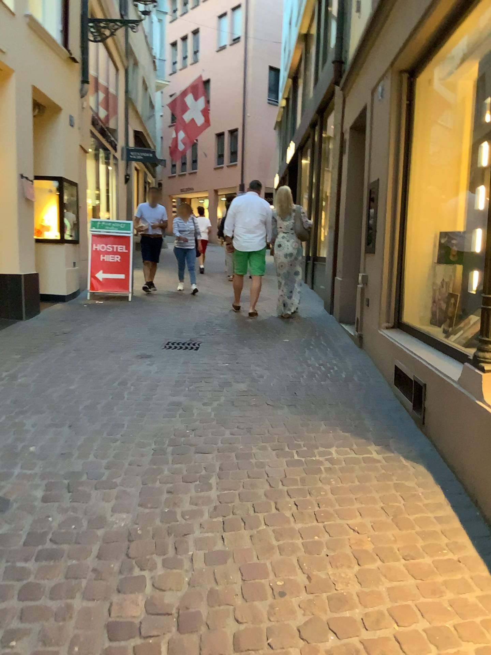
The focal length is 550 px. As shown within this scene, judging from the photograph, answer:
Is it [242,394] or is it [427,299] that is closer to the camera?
[242,394]

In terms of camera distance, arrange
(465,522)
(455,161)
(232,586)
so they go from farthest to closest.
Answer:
(455,161)
(465,522)
(232,586)

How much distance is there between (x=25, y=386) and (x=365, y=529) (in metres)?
2.69

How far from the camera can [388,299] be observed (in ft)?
15.1

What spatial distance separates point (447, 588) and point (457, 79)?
3.75 meters

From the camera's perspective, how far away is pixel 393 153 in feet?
14.7

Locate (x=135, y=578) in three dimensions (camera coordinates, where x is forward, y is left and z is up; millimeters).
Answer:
(1979, 394, -934)

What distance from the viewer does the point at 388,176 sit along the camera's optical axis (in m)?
4.53

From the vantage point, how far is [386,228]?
4.54m

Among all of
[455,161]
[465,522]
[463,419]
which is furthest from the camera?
[455,161]

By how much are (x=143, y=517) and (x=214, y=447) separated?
2.54ft

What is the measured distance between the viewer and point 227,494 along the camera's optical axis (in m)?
2.57

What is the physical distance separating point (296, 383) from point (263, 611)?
2.50 m

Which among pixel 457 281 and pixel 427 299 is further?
pixel 427 299

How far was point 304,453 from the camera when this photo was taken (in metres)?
3.01

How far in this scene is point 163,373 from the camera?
14.6ft

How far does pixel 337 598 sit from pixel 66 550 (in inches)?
41.1

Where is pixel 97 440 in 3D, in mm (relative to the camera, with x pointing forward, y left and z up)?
(3133, 844, -686)

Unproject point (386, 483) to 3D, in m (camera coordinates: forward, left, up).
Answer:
(2.65, -0.69, -0.79)

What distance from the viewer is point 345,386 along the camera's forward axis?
4184 mm

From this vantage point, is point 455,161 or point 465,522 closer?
point 465,522

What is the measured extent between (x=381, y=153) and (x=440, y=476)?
9.71ft

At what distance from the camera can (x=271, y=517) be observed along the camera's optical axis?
2377 mm
